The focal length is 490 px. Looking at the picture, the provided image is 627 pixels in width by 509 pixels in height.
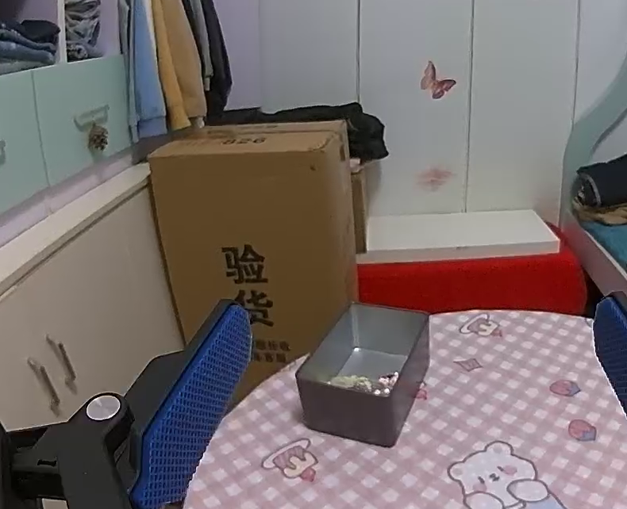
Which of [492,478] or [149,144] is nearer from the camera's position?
[492,478]

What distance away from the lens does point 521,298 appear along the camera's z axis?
1507 mm

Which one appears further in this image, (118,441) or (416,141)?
(416,141)

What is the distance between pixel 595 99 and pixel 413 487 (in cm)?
165.6

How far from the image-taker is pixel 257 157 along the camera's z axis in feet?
3.385

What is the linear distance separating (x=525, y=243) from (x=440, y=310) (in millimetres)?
356

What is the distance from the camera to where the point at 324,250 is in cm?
111.5

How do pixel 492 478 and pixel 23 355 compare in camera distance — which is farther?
pixel 23 355

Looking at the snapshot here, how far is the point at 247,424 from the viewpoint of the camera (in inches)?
19.13

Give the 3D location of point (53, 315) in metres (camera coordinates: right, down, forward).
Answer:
(-0.470, 0.124, 0.789)

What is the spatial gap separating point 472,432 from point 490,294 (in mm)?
1156

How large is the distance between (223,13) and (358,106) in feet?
1.920

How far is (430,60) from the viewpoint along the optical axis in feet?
5.122

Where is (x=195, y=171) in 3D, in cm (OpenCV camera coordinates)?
(-26.9, -17.7, 107.5)

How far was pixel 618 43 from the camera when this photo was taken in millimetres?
1406

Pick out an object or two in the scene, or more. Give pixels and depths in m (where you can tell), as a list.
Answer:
- red bench (474, 281): 1.501 m
- cardboard box (259, 222): 1.105 m
- small grey metal box (364, 382)

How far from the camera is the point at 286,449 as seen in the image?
1.478 ft

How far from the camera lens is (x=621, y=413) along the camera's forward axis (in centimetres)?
40.7
